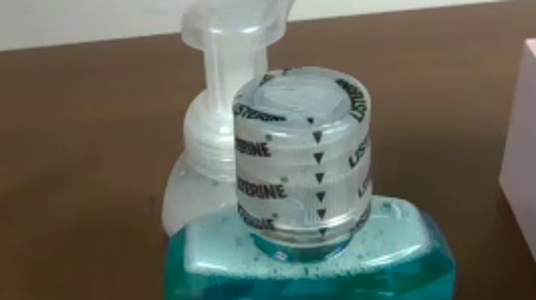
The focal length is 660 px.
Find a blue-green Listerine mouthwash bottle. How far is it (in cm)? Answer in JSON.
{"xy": [311, 272], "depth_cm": 15.6}
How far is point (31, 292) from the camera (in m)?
0.344
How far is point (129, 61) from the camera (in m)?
0.582
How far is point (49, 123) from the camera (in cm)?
49.8
